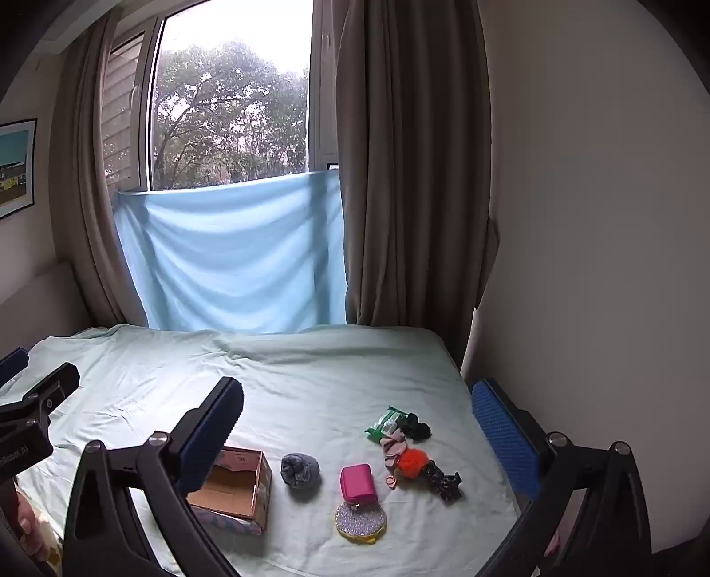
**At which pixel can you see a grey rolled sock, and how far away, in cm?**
301,472, 49.6 cm

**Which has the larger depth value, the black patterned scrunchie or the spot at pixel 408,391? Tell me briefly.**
The spot at pixel 408,391, by depth.

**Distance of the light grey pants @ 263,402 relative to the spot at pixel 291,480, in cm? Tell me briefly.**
I'd need a view that shows the light grey pants, and this one doesn't.

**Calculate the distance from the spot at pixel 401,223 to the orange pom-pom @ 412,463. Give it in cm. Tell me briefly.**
Around 73.4 cm.

